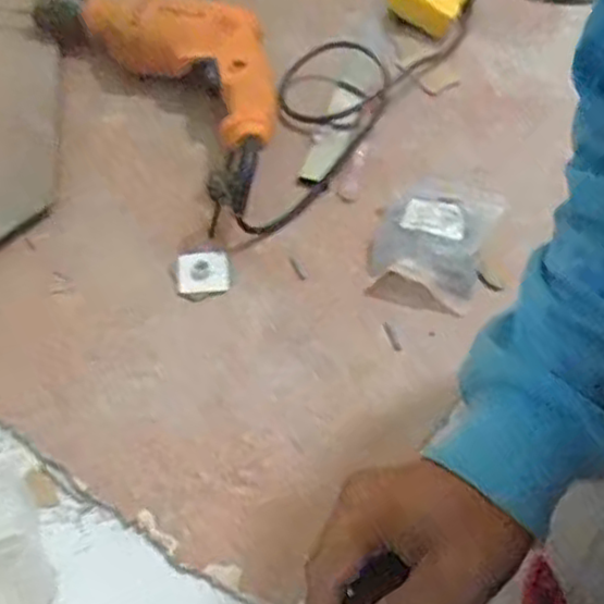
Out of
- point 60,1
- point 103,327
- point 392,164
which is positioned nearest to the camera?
point 103,327

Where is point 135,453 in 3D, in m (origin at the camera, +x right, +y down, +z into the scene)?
(-0.114, 0.104, 0.525)

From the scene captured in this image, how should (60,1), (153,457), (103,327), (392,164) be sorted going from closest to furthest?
(153,457) < (103,327) < (392,164) < (60,1)

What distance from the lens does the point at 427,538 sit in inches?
13.98

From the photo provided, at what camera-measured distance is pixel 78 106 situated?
698 millimetres

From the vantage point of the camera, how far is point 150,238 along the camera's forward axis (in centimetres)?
64.5

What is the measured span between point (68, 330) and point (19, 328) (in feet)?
0.121

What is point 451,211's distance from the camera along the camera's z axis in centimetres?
61.1

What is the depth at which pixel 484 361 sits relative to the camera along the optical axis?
41.1 cm

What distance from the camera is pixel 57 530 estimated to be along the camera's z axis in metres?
0.494

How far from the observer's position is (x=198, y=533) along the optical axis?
0.499m

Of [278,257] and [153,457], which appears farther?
[278,257]

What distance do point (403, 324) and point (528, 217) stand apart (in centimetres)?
16.7

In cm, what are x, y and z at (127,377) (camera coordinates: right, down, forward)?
(-12.8, 5.5, 56.2)

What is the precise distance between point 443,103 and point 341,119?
0.340ft

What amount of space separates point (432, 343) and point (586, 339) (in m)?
0.221

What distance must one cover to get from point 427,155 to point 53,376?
1.198 feet

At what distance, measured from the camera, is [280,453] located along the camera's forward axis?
536mm

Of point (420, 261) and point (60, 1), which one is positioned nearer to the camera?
point (420, 261)

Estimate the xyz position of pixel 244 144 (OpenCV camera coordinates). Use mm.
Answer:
(-46, -126, 608)

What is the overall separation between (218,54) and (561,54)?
33.0 centimetres

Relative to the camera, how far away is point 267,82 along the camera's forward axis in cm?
70.6

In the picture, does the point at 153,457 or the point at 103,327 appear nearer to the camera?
the point at 153,457
